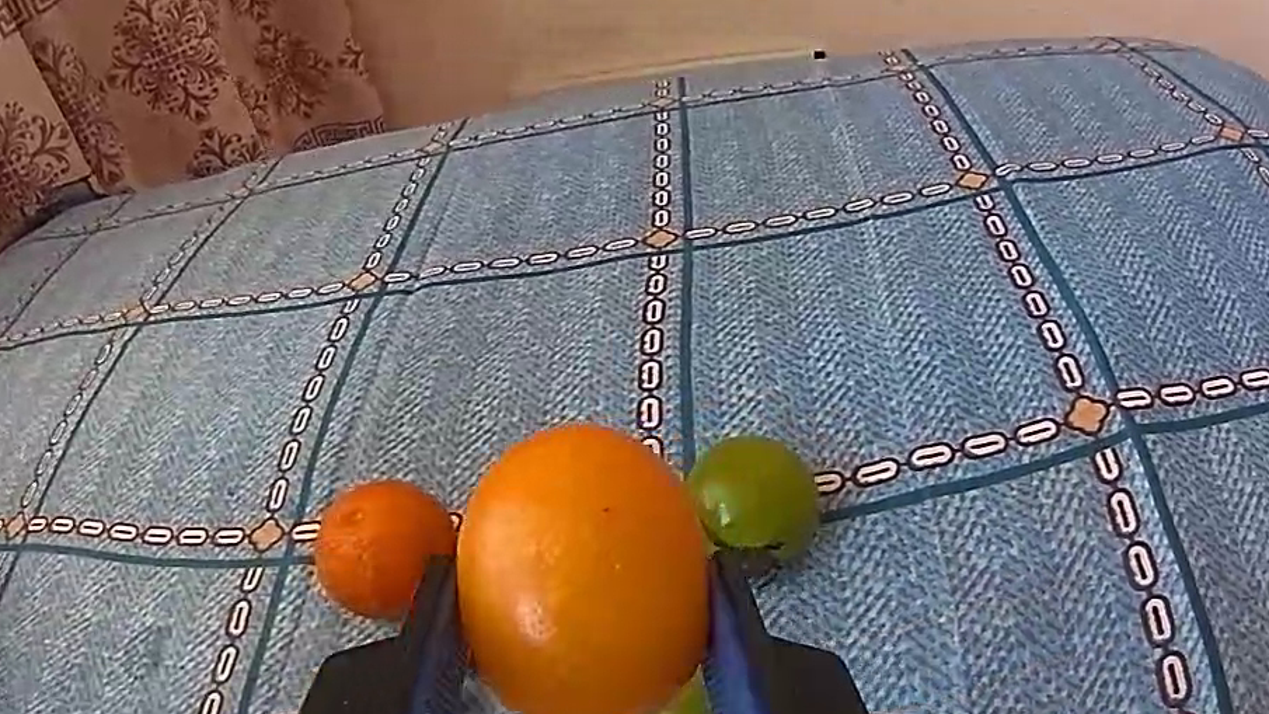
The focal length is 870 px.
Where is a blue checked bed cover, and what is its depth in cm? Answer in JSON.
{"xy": [1193, 480], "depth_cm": 18.4}
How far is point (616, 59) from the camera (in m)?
1.050
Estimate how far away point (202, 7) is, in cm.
69.6
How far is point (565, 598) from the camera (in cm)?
9.8
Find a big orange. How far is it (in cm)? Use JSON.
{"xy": [578, 536], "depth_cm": 10.1}
